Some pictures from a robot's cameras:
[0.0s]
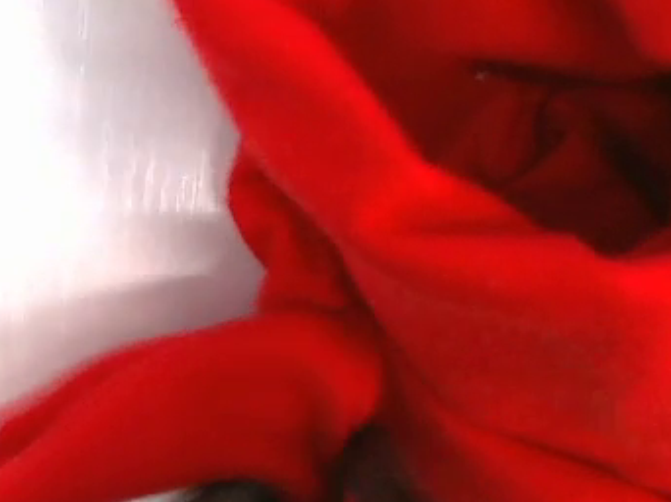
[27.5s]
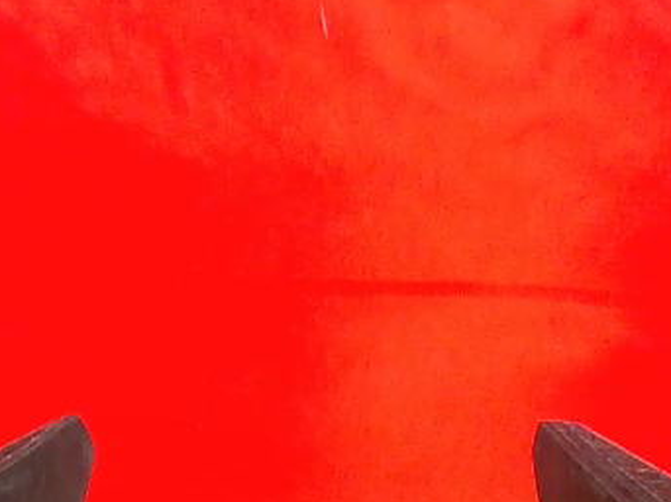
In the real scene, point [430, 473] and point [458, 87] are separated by 14 cm, point to point.
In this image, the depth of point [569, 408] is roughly 32 cm.
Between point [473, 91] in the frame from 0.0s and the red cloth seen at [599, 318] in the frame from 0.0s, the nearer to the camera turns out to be the red cloth seen at [599, 318] in the frame from 0.0s.
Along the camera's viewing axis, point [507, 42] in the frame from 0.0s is 12 cm out.
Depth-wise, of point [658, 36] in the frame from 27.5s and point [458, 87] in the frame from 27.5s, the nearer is point [458, 87] in the frame from 27.5s.
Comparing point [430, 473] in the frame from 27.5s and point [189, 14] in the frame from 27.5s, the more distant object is point [430, 473] in the frame from 27.5s.
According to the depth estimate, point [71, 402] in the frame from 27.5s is 21 cm from the camera.
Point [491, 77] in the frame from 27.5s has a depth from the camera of 27 cm.
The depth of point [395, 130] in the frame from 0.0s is 11 cm.
